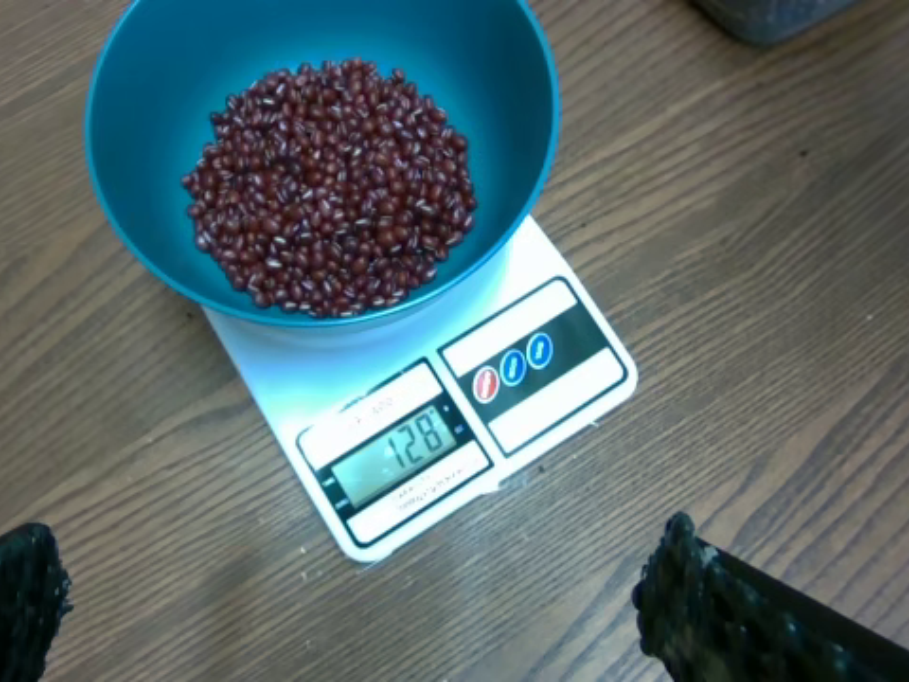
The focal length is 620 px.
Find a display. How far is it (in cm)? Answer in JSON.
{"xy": [419, 438], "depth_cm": 26.5}
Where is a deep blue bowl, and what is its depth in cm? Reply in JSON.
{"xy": [192, 50], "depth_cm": 25.7}
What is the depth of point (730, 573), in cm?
7.8
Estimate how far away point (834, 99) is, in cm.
32.1
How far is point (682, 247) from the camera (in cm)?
30.3
